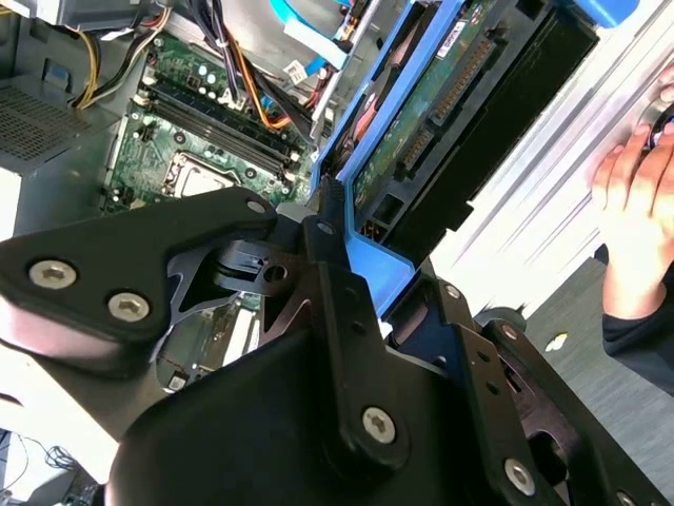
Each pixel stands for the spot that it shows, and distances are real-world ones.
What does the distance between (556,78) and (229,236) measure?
0.092 meters

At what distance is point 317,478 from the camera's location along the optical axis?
0.059 m

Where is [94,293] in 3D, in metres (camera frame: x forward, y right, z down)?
(0.065, -0.038, 0.007)

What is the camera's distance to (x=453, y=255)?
49.1 cm

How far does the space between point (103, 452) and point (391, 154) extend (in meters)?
0.106

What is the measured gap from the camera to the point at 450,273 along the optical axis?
1.653 feet

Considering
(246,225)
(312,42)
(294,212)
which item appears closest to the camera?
(246,225)

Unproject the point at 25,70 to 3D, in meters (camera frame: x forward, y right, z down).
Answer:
(0.379, -0.285, -0.166)

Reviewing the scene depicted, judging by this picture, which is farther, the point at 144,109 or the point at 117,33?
the point at 144,109

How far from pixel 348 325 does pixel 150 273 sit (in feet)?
0.123

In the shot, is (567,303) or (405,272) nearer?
(405,272)

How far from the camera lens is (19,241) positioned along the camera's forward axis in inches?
2.62

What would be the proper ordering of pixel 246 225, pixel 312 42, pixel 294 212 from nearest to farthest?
pixel 246 225 < pixel 294 212 < pixel 312 42

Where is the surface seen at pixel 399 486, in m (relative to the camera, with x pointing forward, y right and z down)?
(0.063, 0.010, 0.036)

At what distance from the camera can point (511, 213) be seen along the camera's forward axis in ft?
1.515

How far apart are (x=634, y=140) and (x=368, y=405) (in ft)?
1.474

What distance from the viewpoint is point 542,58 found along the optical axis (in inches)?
4.15

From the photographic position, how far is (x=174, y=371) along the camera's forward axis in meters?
0.381

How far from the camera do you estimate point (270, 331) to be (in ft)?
0.341

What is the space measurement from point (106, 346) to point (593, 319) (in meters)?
1.914

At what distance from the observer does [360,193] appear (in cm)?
14.5

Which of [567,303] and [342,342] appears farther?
[567,303]
